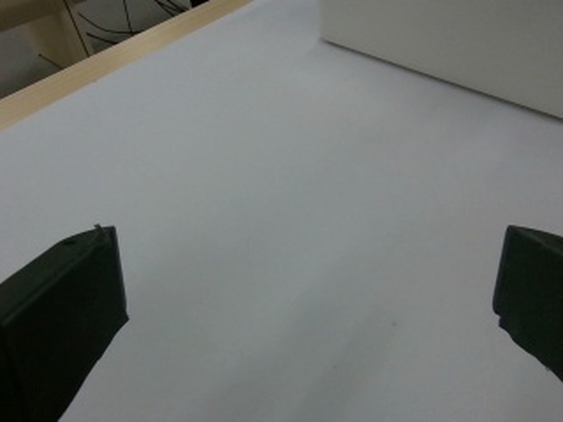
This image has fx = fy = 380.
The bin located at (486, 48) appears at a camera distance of 0.30 metres.
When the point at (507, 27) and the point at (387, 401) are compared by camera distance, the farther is the point at (507, 27).
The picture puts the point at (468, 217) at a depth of 0.25 metres.
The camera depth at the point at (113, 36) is 1.77 metres.
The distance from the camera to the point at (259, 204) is 0.26 metres.
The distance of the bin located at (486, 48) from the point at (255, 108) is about 0.19 metres.
